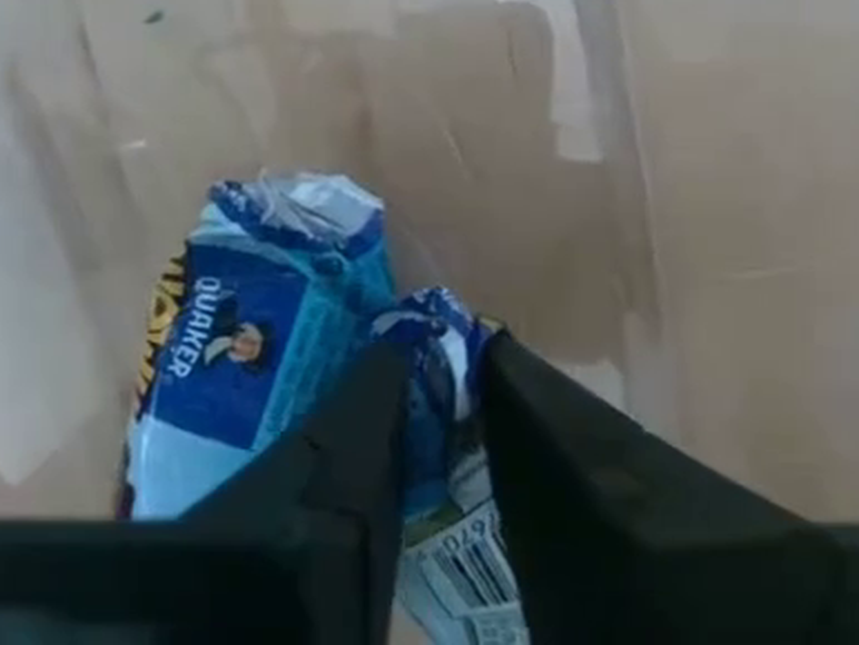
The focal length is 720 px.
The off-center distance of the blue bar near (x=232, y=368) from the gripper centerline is 3.1 centimetres to the left.
